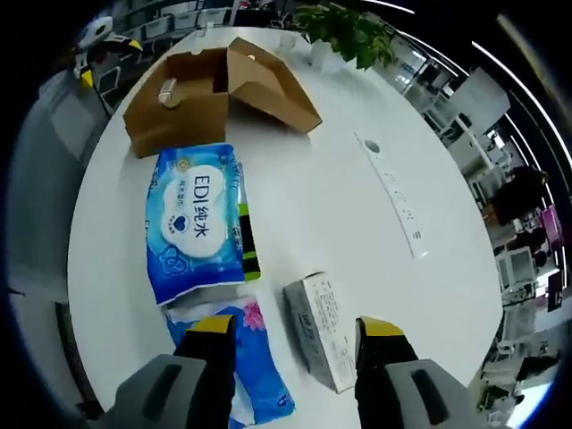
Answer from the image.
Can you tell how far pixel (428, 147) is from the camera?
50.8 cm
For this image, determine the depth of pixel (215, 110).
20.1 cm
Say which is nearer to the lens: pixel (395, 287) or pixel (426, 166).
Pixel (395, 287)
how far pixel (215, 110) from pixel (395, 287)
36.2 cm
